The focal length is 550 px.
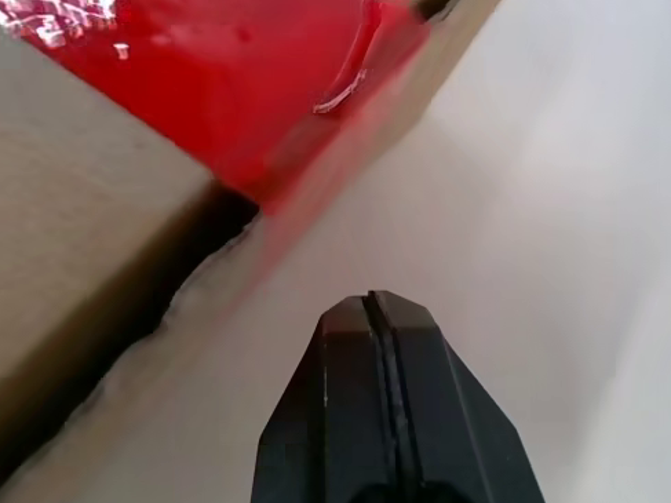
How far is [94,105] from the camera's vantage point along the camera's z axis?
0.235 ft

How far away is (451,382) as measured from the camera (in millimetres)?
66

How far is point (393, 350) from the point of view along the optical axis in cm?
6.9

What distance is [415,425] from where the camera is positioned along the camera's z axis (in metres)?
0.06

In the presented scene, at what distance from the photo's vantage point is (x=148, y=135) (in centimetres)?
7.1

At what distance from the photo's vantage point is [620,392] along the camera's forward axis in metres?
0.14

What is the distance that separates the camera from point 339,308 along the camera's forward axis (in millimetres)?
77

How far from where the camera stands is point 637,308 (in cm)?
16.0
